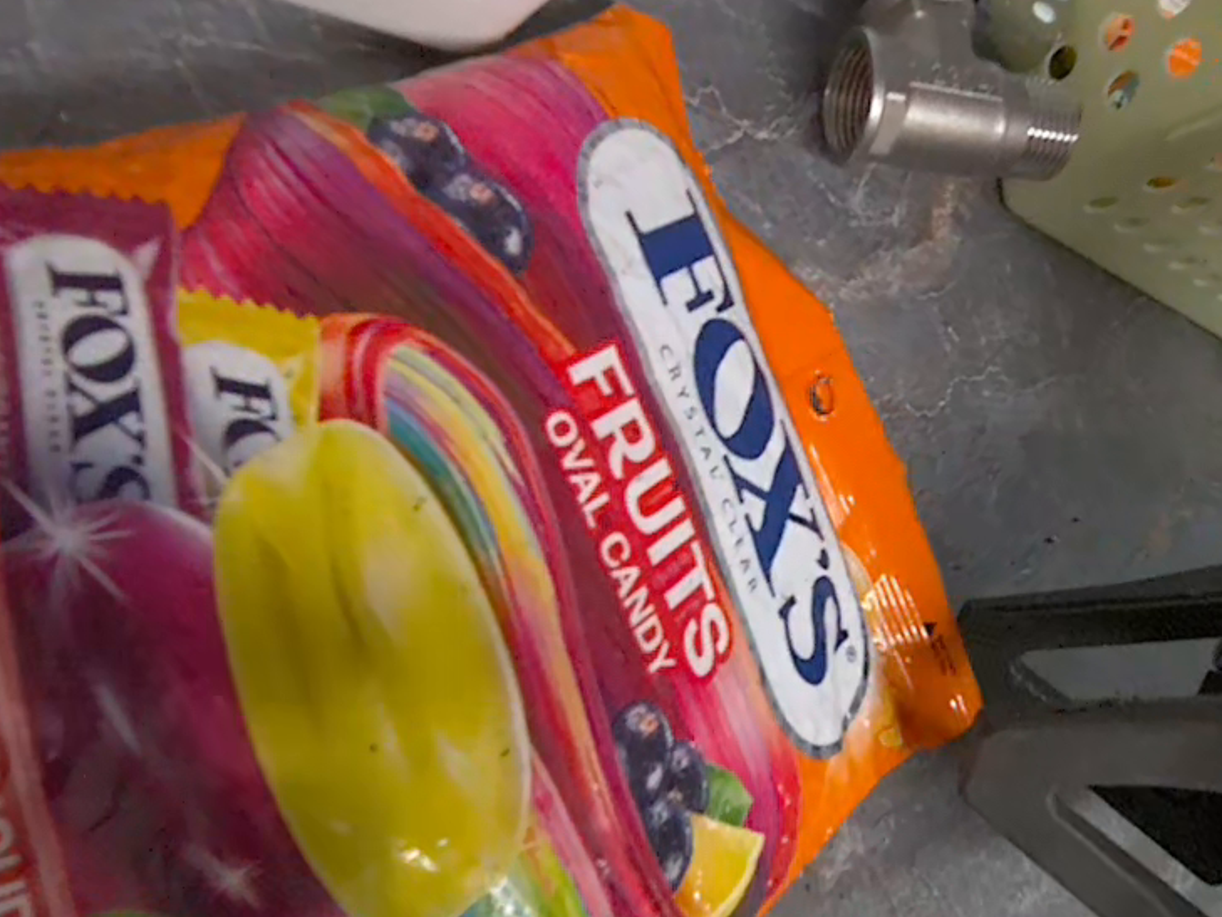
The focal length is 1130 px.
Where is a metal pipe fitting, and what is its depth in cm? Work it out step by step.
Location: (927, 104)
Endpoints: (832, 62), (1061, 86)
Apparent size = sqrt((1061 - 832)^2 + (86 - 62)^2) = 230 px
Physical size ≈ 5.0 cm
Distance = focal length * physical size / apparent size = 1130 * 5.0 / 230 = 24.6 cm
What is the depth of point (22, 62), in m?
0.135
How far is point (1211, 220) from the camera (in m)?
0.286
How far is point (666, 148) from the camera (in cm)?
17.9
